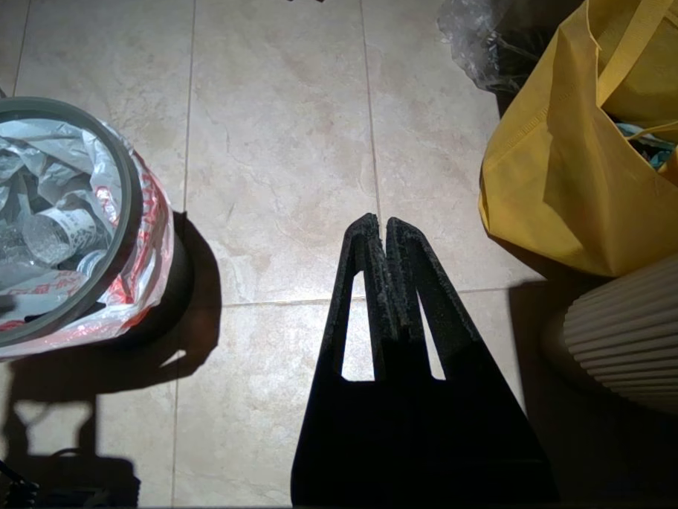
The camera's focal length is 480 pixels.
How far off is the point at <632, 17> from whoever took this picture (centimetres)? 44.5
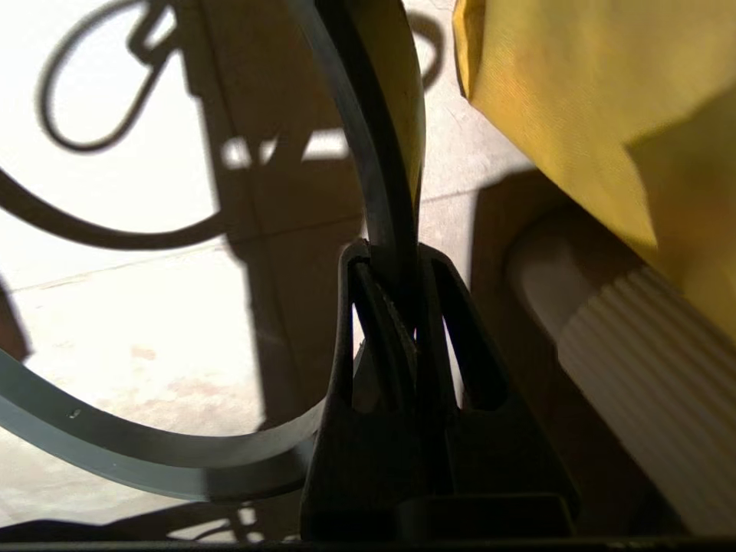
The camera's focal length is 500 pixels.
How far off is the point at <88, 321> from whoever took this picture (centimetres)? 37.6
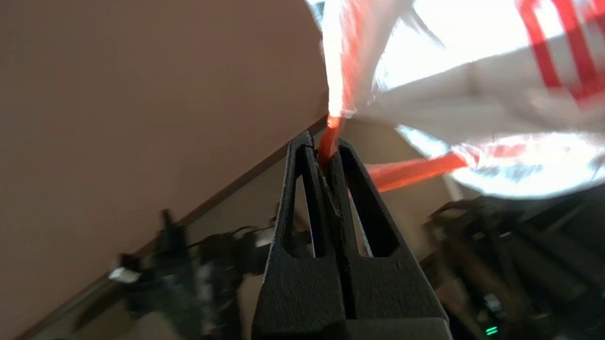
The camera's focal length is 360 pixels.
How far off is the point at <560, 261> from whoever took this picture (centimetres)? 43.8
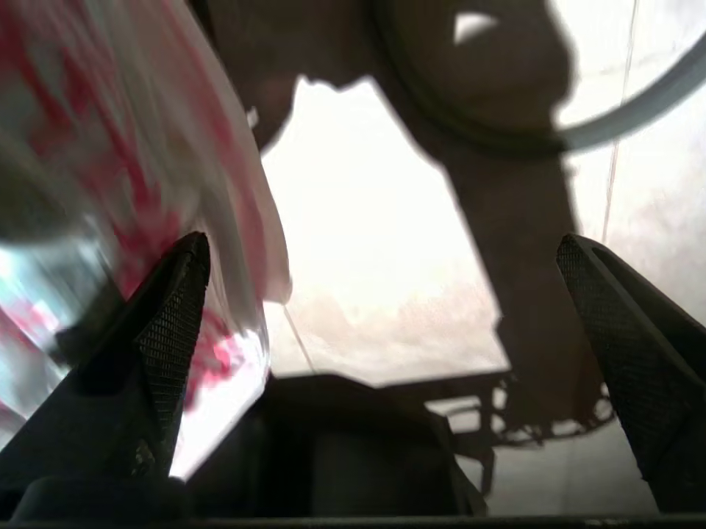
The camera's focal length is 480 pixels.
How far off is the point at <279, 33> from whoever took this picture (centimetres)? 31.3
